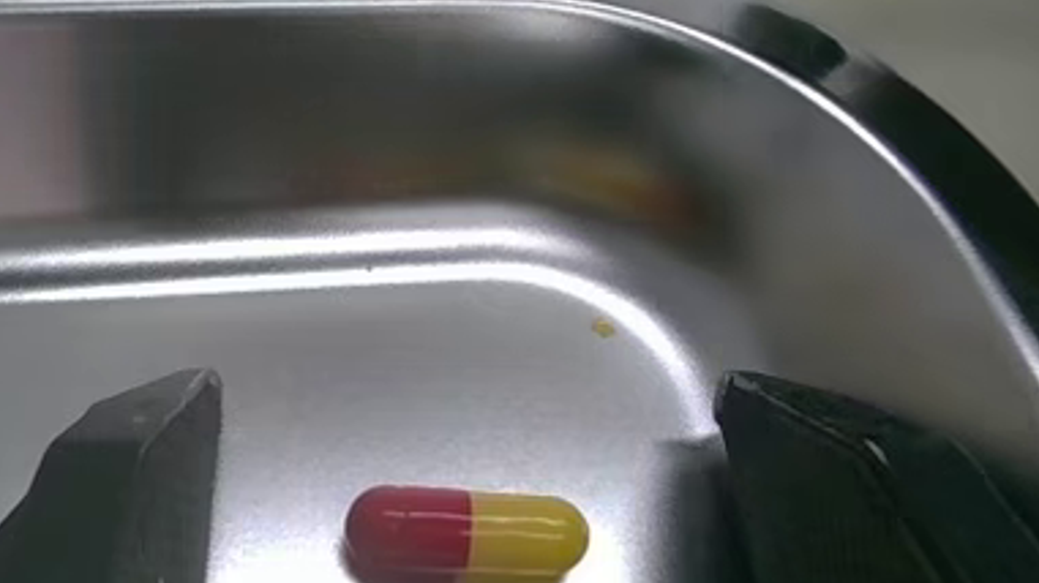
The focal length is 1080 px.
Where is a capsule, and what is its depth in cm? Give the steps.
Location: (407, 529)
Edges: (346, 528), (585, 548)
Span in pixels = sqrt((585 - 346)^2 + (548 - 528)^2) = 240 px
Physical span ≈ 2.2 cm
Distance = focal length * physical span / span in pixels = 1080 * 2.2 / 240 = 9.9 cm
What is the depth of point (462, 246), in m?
0.120
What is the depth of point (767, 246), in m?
0.110
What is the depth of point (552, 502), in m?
0.098
